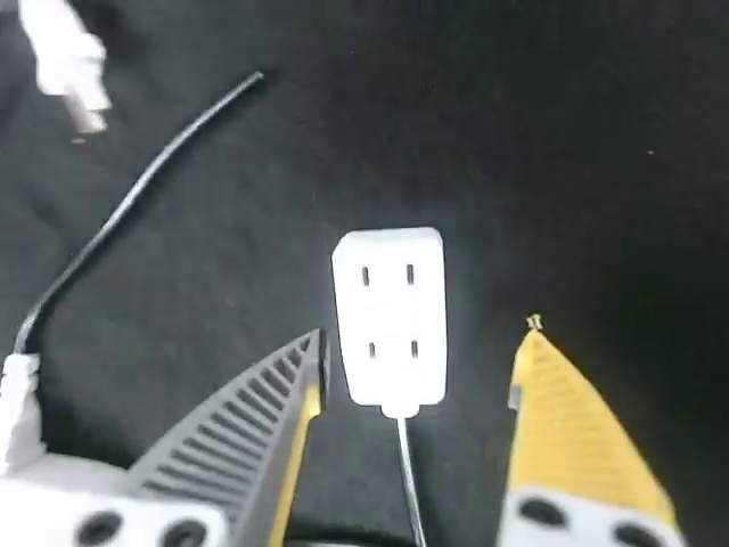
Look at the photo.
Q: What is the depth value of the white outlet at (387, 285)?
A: About 13.9 cm.
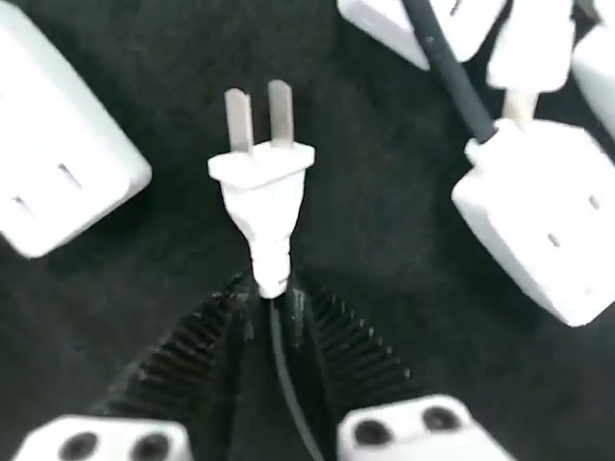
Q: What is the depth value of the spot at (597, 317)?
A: About 13.4 cm.
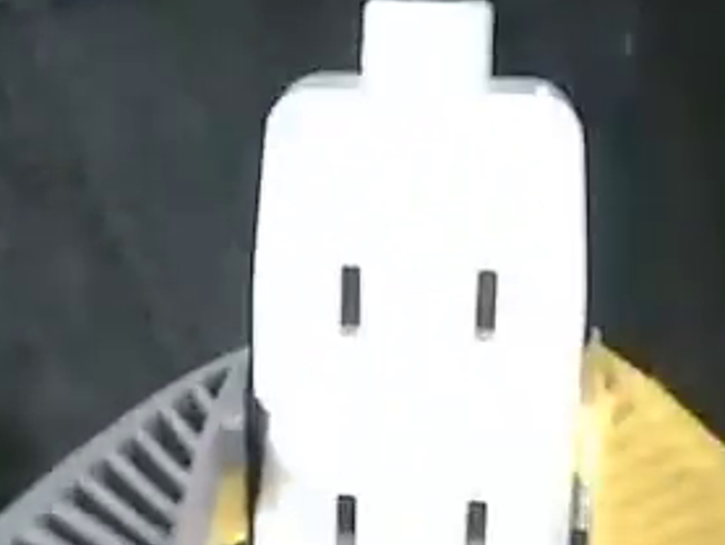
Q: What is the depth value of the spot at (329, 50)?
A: About 12.6 cm.
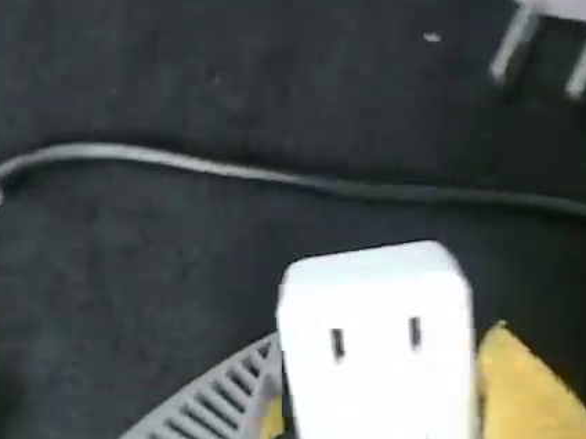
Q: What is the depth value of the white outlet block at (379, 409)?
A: About 9.9 cm.
